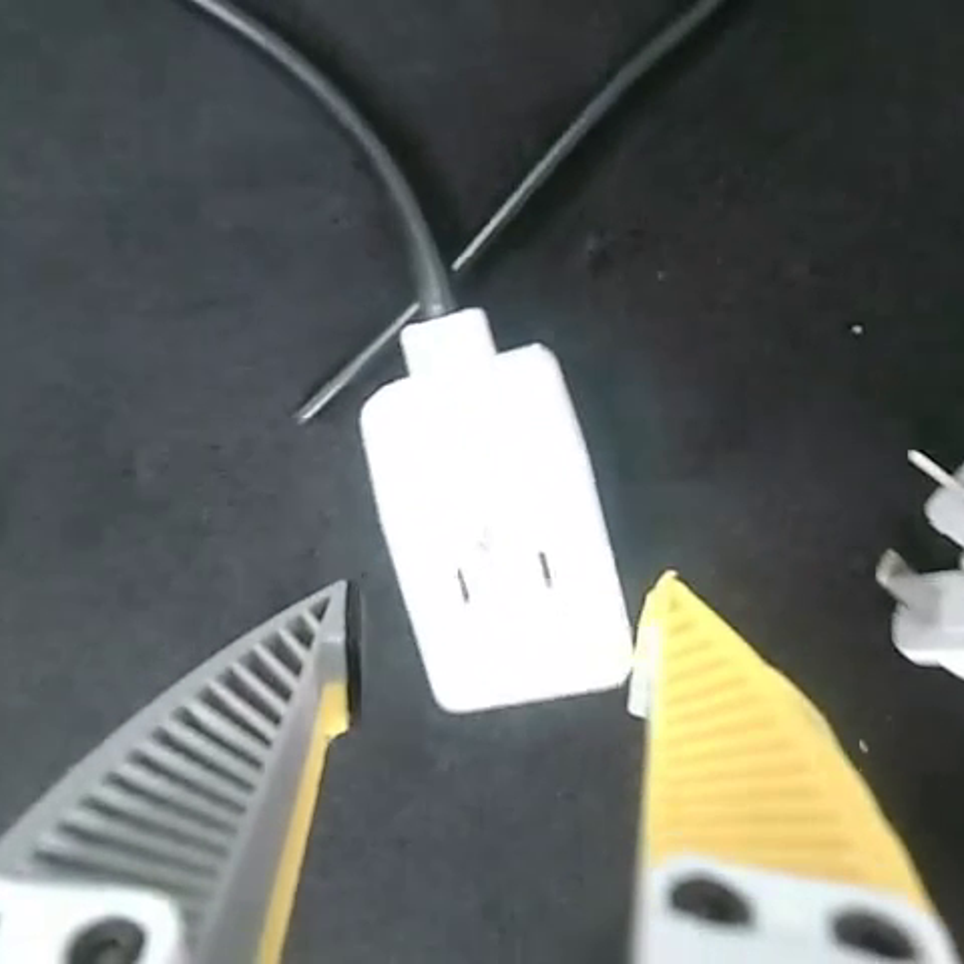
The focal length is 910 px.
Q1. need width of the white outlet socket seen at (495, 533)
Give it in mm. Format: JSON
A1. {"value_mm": 28}

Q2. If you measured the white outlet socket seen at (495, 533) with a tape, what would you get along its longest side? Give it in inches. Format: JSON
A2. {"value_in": 2.1}

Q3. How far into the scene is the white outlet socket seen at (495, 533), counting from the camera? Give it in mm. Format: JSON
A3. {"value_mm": 118}

